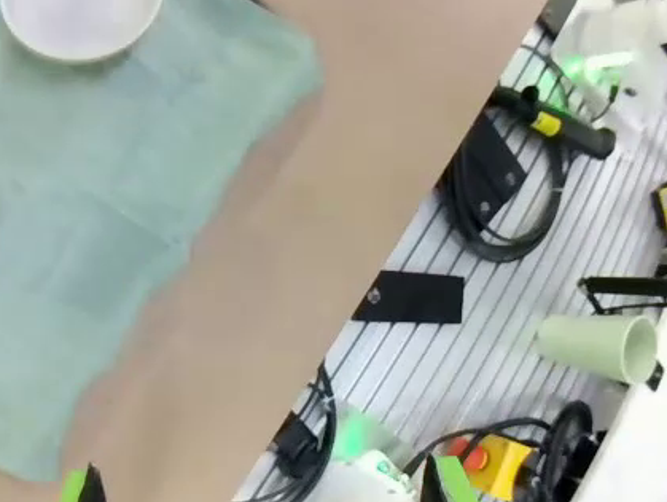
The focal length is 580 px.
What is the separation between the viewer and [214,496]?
0.42 metres

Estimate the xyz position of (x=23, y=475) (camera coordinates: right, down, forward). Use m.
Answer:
(-0.219, 0.154, 0.343)

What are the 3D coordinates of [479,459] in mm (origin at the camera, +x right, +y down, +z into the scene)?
(182, 252, 661)

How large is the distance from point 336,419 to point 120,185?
360 millimetres

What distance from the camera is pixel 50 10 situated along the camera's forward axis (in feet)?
1.18

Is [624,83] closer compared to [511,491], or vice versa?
[511,491]

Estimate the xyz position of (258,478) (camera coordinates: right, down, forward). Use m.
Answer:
(-0.076, 0.231, 0.554)

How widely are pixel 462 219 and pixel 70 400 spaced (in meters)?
0.50

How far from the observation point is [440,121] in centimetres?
52.9

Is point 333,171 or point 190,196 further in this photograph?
point 333,171

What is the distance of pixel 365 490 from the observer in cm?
54.5

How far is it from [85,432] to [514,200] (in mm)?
601

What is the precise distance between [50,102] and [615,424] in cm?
84.6

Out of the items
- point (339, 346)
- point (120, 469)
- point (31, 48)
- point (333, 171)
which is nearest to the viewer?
point (31, 48)

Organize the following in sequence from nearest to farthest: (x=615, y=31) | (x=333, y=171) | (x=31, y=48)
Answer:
(x=31, y=48), (x=333, y=171), (x=615, y=31)

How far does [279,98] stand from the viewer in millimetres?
435

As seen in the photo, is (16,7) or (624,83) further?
(624,83)

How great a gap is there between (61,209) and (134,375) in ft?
0.43

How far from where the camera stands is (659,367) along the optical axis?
0.82 m

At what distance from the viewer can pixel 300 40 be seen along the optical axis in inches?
17.21

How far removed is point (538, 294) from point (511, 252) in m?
0.09

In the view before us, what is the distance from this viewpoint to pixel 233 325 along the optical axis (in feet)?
1.43

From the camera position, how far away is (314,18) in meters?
0.47
